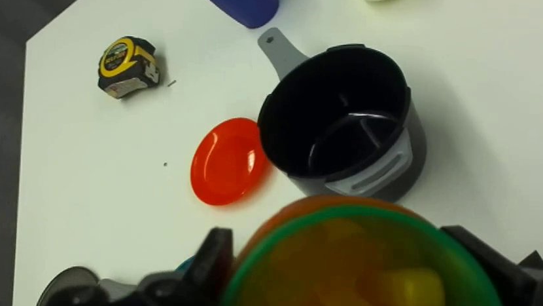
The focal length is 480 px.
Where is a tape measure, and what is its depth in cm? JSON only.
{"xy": [129, 73], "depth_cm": 61.0}
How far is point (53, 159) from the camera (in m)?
0.71
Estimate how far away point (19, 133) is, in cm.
141.6
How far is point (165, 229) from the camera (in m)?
0.52
